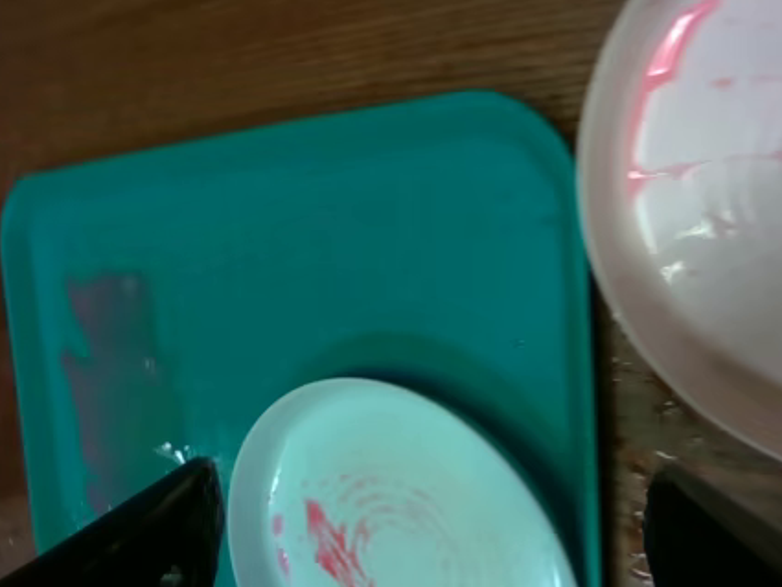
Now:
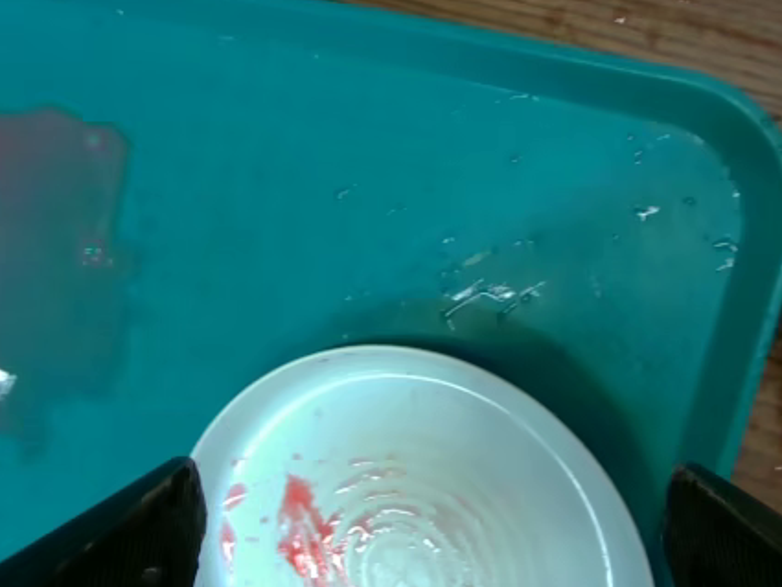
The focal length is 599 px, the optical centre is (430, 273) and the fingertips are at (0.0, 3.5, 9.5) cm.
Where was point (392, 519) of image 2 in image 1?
[380, 519]
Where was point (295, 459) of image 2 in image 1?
[304, 485]
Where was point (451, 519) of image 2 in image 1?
[418, 511]
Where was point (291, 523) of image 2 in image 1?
[318, 537]
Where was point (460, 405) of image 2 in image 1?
[395, 418]
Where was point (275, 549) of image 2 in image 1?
[314, 560]
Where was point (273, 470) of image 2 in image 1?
[294, 498]
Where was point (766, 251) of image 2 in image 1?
[571, 215]
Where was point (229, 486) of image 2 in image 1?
[271, 517]
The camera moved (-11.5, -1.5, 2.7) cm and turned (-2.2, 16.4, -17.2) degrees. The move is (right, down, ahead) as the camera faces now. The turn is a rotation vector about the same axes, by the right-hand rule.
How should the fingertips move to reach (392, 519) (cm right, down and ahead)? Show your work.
Same point in image 1: (380, 519)
Lens distortion: small
Corrected for the turn = (380, 519) rotated by (2.2, -16.4, 17.2) degrees = (128, 458)
Disparity in x = 128 - 392 = -264 px
Pixels from centre = 128 - 430 = -302 px
Depth = (focal length × move right - pixels from centre × move ahead) / disparity = (599 × (-11.5) - (-302) × 2.7) / (-264) = (-6888.5 - (-815.4)) / (-264) = -6073.1 / (-264) = 23.0 cm
Right of the camera = (x - centre x) × depth / focal length = (392 - 430) × 23.0 / 599 = -1.5 cm
Down from the camera = (y - centre y) × depth / focal length = (519 - 273) × 23.0 / 599 = 9.4 cm
From the fingertips = (right, down, depth) - fingertips = (-1.5, 9.4, 23.0) - (0.0, 3.5, 9.5) = (-1.5, 5.9, 13.5) cm
Between the fingers? no
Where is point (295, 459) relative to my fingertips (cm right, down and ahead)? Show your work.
Same point in image 1: (304, 485)
Lens distortion: small
Corrected for the turn = (304, 485) rotated by (2.2, -16.4, 17.2) degrees = (50, 405)
Disparity in x = 50 - 295 = -245 px
Pixels from centre = 50 - 430 = -380 px
Depth = (focal length × move right - pixels from centre × move ahead) / disparity = (599 × (-11.5) - (-380) × 2.7) / (-245) = (-6888.5 - (-1026)) / (-245) = -5862.5 / (-245) = 23.9 cm
Right of the camera = (x - centre x) × depth / focal length = (295 - 430) × 23.9 / 599 = -5.4 cm
Down from the camera = (y - centre y) × depth / focal length = (459 - 273) × 23.9 / 599 = 7.4 cm
From the fingertips = (right, down, depth) - fingertips = (-5.4, 7.4, 23.9) - (0.0, 3.5, 9.5) = (-5.4, 3.9, 14.4) cm
Between the fingers? no
